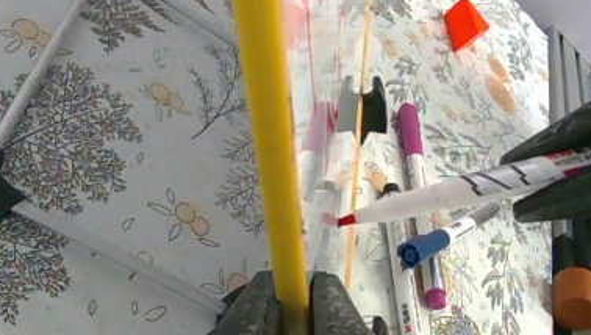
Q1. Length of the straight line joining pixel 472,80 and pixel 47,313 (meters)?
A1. ~0.416 m

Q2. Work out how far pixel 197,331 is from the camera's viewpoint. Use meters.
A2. ~0.241 m

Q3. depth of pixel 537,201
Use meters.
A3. ~0.207 m

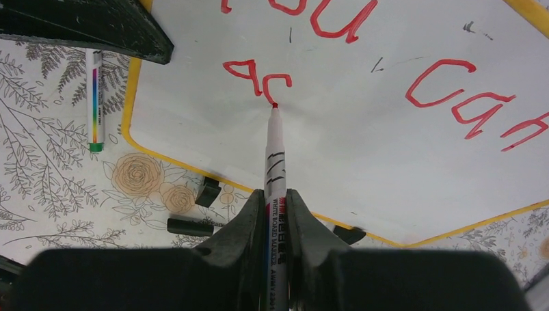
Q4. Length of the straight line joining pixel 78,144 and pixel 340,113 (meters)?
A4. ~0.206 m

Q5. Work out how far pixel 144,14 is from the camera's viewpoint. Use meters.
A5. ~0.135 m

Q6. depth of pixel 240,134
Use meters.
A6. ~0.201 m

